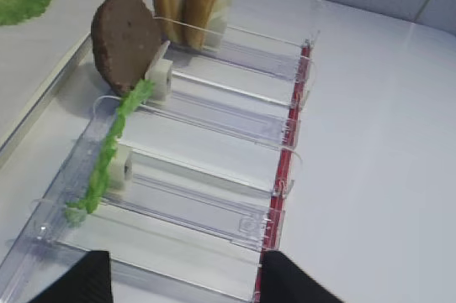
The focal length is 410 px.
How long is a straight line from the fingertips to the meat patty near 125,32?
29.2 centimetres.
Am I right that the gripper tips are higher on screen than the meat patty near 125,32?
No.
